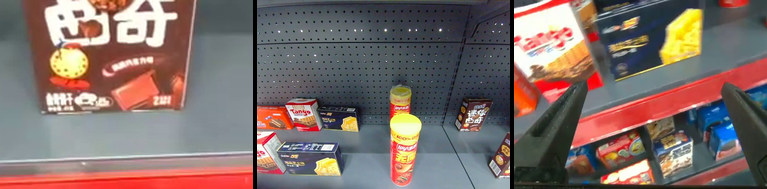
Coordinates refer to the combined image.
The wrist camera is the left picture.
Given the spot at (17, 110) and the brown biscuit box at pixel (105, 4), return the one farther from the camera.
the spot at (17, 110)

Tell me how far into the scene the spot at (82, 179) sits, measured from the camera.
~0.234 m

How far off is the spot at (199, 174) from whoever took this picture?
~0.238 m

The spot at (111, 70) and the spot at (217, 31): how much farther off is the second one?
~0.098 m

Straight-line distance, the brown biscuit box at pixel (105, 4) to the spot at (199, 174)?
~0.109 m

